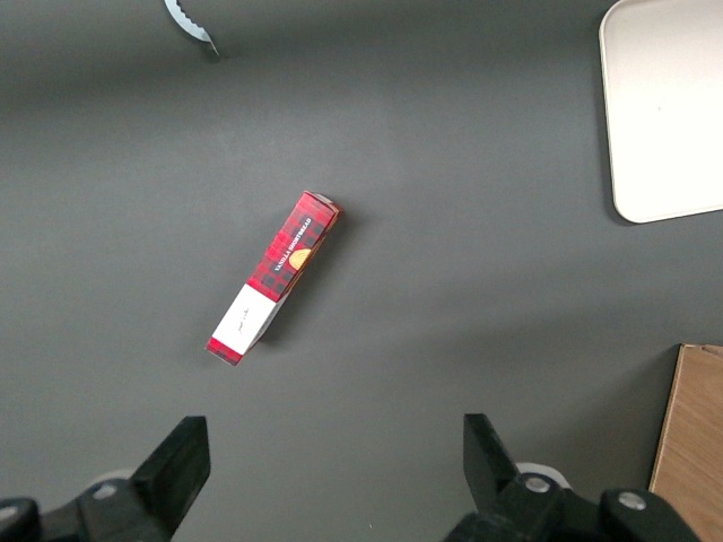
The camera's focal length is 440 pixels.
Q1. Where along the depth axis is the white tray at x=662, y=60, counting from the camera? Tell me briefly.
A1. Roughly 50.5 cm from the viewpoint.

